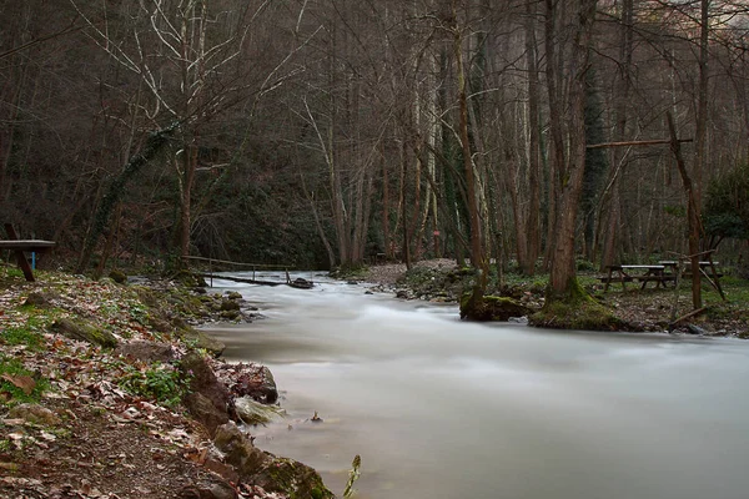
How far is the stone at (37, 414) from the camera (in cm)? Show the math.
Opposite edges: (10, 410), (60, 422)
Real size ≈ 34.3 cm
Size in the image = √((60 − 10)² + (422 − 410)²) = 51 px
Focal length ≈ 670 px
Distance = focal length × real size / size in the image = 670 × 34.3 / 51 = 450.6 cm
